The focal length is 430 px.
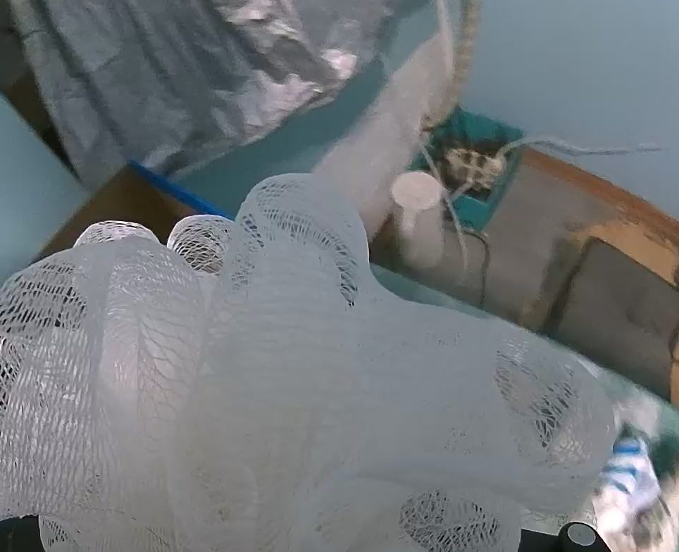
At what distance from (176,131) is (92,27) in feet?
0.590

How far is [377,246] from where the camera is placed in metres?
1.239

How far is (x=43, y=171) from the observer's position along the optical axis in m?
0.412

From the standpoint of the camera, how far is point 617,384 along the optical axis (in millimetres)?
295

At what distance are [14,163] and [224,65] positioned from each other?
0.953ft

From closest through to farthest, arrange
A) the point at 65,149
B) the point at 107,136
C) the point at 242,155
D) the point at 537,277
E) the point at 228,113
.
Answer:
the point at 65,149
the point at 107,136
the point at 228,113
the point at 242,155
the point at 537,277

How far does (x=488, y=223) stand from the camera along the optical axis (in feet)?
4.053

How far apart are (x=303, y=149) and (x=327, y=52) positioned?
0.296 m

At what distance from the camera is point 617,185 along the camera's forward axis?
3.712 ft

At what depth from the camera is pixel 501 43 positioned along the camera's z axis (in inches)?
39.82

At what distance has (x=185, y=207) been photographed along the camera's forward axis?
37.2cm

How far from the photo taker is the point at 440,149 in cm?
127.7

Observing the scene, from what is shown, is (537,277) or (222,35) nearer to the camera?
(222,35)

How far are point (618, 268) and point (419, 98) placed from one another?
68.6 centimetres

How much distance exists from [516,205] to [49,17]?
125.1 centimetres

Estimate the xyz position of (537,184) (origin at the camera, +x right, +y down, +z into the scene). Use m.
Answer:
(0.639, -0.296, 1.270)

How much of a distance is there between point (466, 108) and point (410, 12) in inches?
17.02

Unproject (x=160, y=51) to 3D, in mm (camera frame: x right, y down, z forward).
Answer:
(-198, -274, 435)

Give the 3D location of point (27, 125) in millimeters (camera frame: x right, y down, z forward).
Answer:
(-338, -181, 375)

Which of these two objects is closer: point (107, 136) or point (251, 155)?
point (107, 136)

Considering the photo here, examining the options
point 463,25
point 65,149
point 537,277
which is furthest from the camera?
point 537,277

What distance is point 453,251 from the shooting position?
119.2cm

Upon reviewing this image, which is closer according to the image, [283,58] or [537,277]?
[283,58]
